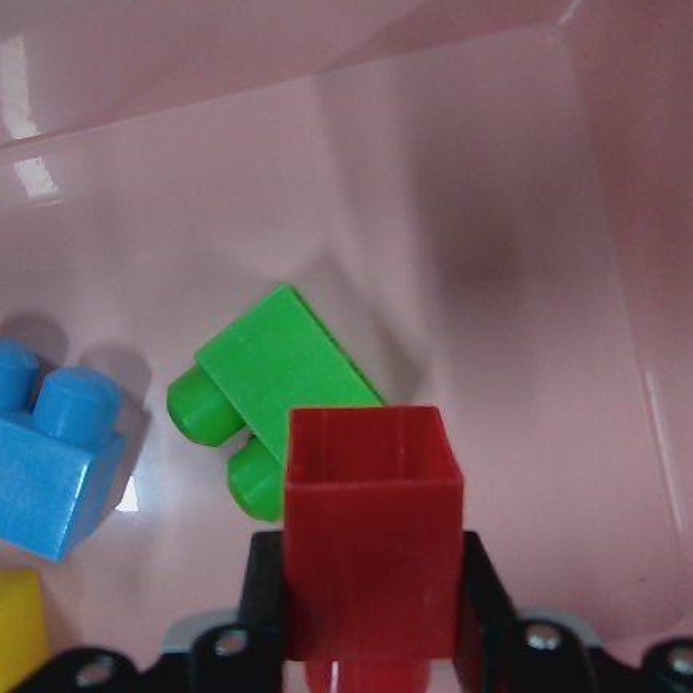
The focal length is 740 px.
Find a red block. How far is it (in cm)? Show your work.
Pixel: (372, 540)
Opposite edges: (372, 407), (372, 663)
Size in the image = 663 - 407 = 256 px
Physical size ~ 4.9 cm
Depth = focal length * physical size / size in the image = 740 * 4.9 / 256 = 14.2 cm
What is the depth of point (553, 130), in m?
0.26
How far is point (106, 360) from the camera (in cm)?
27.4
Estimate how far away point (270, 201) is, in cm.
26.9
